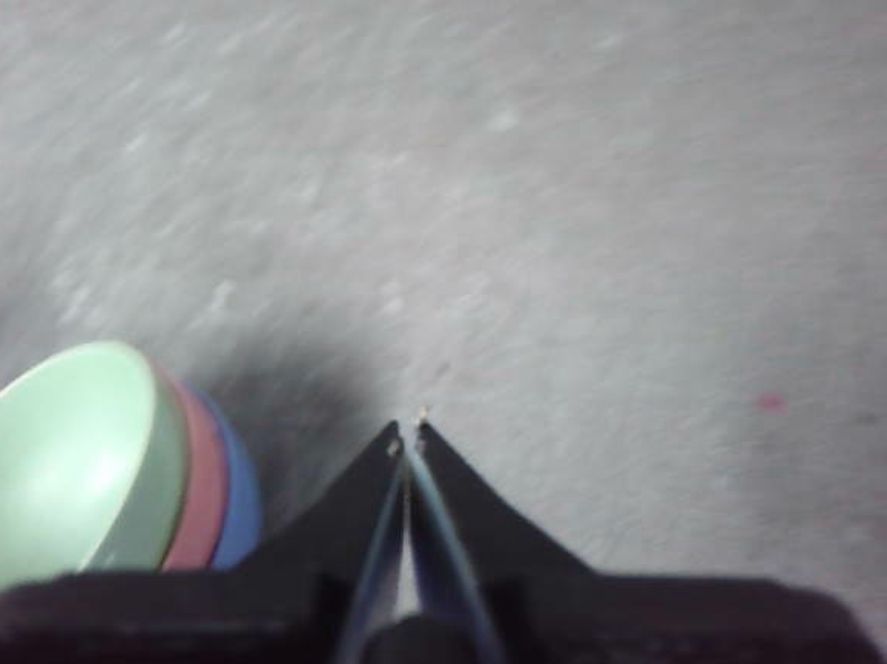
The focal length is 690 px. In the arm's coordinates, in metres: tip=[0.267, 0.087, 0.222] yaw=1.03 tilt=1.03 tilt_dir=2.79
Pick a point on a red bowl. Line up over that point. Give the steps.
Red bowl: pixel (206, 491)
Spot straight below the gripper: (546, 642)
Offset right in the image ≈ -0.113 m
Offset up in the image ≈ 0.041 m
Image right, in the arm's axes = (cos(yaw), sin(yaw)) = (cos(1.03), sin(1.03)) = (0.515, 0.857)
Image up, in the arm's axes = (-sin(yaw), cos(yaw)) = (-0.857, 0.515)
Move = offset right * image right + offset up * image up = -0.113 * (0.515, 0.857) + 0.041 * (-0.857, 0.515) = (-0.093, -0.076) m
Target = tip + move = (0.267, 0.087) + (-0.093, -0.076) = (0.174, 0.011) m
Distance to move = sqrt((-0.093)^2 + (-0.076)^2) = 0.120 m
Lined up already (within 0.02 m)? 0.120 >= 0.02, so no
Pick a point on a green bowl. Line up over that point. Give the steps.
Green bowl: pixel (63, 476)
Spot straight below the gripper: (546, 642)
Offset right in the image ≈ -0.215 m
Offset up in the image ≈ 0.071 m
Image right, in the arm's axes = (cos(yaw), sin(yaw)) = (cos(1.03), sin(1.03)) = (0.515, 0.857)
Image up, in the arm's axes = (-sin(yaw), cos(yaw)) = (-0.857, 0.515)
Move = offset right * image right + offset up * image up = -0.215 * (0.515, 0.857) + 0.071 * (-0.857, 0.515) = (-0.172, -0.148) m
Target = tip + move = (0.267, 0.087) + (-0.172, -0.148) = (0.095, -0.061) m
Distance to move = sqrt((-0.172)^2 + (-0.148)^2) = 0.227 m
Lined up already (within 0.02 m)? 0.227 >= 0.02, so no
